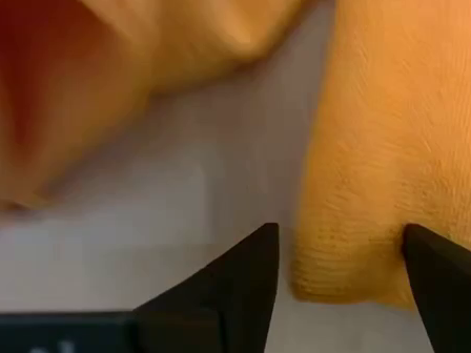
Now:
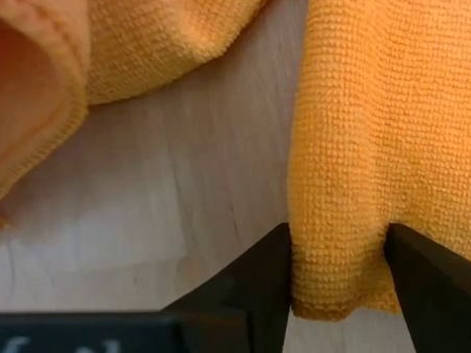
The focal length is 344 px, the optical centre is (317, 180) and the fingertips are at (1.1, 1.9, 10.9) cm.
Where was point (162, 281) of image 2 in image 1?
[185, 264]
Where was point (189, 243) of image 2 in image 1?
[214, 231]
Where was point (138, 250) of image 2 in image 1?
[166, 234]
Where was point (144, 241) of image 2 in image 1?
[173, 226]
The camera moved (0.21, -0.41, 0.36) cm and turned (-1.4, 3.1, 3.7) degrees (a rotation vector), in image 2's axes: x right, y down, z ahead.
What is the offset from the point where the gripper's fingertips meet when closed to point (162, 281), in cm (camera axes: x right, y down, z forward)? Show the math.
Same point in image 1: (185, 264)
Lens distortion: small
Corrected for the turn = (185, 264) rotated by (1.4, -3.1, -3.7) degrees = (170, 266)
Shift in y = 266 − 281 = -15 px
Pixels from centre = 266 − 180 = 86 px
Depth = (focal length × move down − pixels from centre × move ahead) ÷ shift = (344 × (-0.41) − 86 × 0.36) ÷ (-15) = (-141.04 − 30.96) ÷ (-15) = -172 ÷ (-15) = 11.5 cm
Right of the camera = (x − centre x) × depth ÷ focal length = (162 − 317) × 11.5 ÷ 344 = -5.2 cm
Down from the camera = (y − centre y) × depth ÷ focal length = (281 − 180) × 11.5 ÷ 344 = 3.4 cm
From the fingertips = (right, down, depth) − fingertips = (-5.2, 3.4, 11.5) − (1.1, 1.9, 10.9) = (-6.3, 1.5, 0.6) cm
Would closing now pinch that exact spot? no
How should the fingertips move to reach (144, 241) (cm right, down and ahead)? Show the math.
Same point in image 1: (173, 226)
Lens distortion: small
Corrected for the turn = (173, 226) rotated by (1.4, -3.1, -3.7) degrees = (154, 228)
Shift in y = 228 − 241 = -13 px
Pixels from centre = 228 − 180 = 48 px
Depth = (focal length × move down − pixels from centre × move ahead) ÷ shift = (344 × (-0.41) − 48 × 0.36) ÷ (-13) = (-141.04 − 17.28) ÷ (-13) = -158.32 ÷ (-13) = 12.2 cm
Right of the camera = (x − centre x) × depth ÷ focal length = (144 − 317) × 12.2 ÷ 344 = -6.1 cm
Down from the camera = (y − centre y) × depth ÷ focal length = (241 − 180) × 12.2 ÷ 344 = 2.2 cm
From the fingertips = (right, down, depth) − fingertips = (-6.1, 2.2, 12.2) − (1.1, 1.9, 10.9) = (-7.2, 0.3, 1.3) cm
Would closing now pinch that exact spot? no
